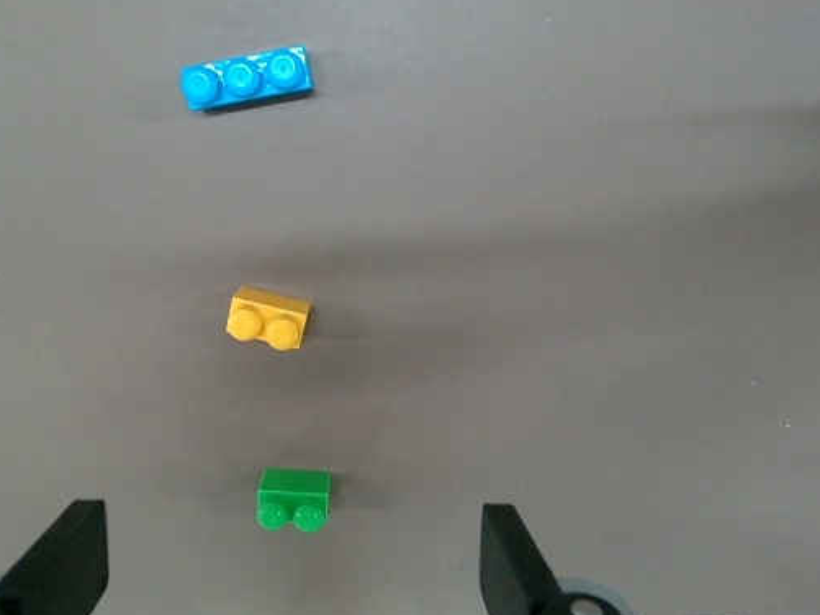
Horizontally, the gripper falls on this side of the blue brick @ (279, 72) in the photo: right
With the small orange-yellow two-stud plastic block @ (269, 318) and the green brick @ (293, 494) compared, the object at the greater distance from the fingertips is the green brick.
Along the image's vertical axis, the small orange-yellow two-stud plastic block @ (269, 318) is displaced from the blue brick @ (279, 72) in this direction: down.
